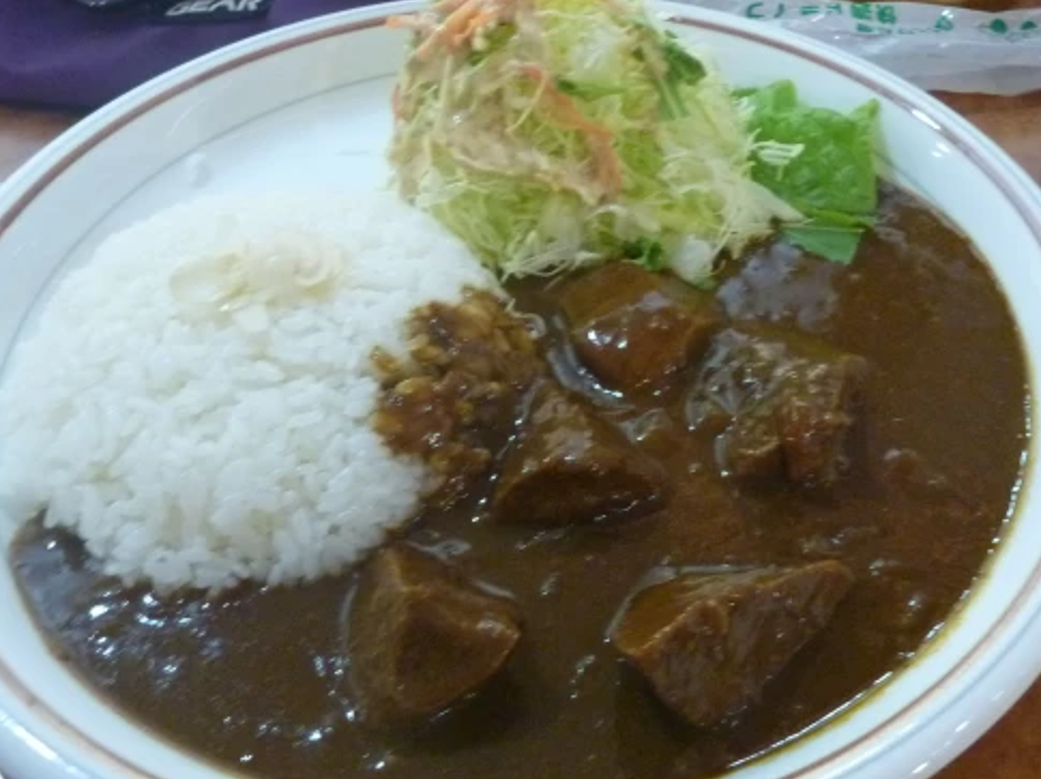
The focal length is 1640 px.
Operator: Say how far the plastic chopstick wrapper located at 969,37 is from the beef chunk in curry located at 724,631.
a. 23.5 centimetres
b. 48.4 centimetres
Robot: a
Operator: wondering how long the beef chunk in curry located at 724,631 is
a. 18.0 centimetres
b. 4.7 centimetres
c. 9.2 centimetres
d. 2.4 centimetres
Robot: b
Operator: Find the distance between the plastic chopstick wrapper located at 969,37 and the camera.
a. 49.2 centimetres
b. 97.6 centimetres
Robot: a
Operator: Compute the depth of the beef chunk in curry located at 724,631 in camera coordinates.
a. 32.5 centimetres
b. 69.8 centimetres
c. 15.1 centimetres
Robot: a
